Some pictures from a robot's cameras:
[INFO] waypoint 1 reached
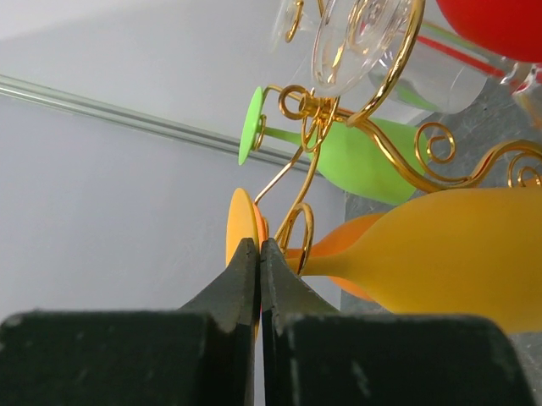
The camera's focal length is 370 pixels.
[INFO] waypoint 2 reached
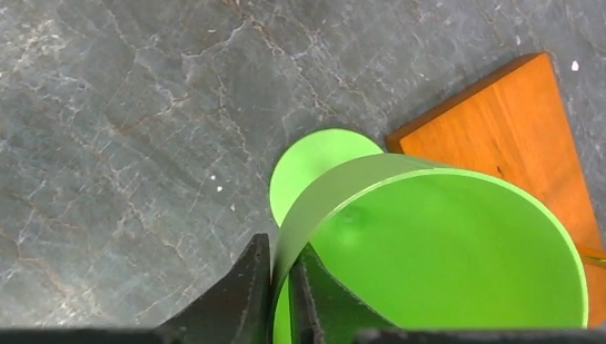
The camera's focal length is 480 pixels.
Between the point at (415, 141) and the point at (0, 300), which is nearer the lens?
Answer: point at (0, 300)
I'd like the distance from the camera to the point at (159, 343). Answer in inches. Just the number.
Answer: 1.4
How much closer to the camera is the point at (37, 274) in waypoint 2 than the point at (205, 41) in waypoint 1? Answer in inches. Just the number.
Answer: 13.6
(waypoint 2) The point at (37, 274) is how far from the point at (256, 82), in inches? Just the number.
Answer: 6.1
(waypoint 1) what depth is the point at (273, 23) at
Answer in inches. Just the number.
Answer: 21.1
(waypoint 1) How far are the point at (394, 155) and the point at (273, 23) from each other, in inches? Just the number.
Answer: 14.9
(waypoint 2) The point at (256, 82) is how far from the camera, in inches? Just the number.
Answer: 10.6
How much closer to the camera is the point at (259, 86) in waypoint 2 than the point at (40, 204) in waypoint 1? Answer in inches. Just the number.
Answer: 17.2
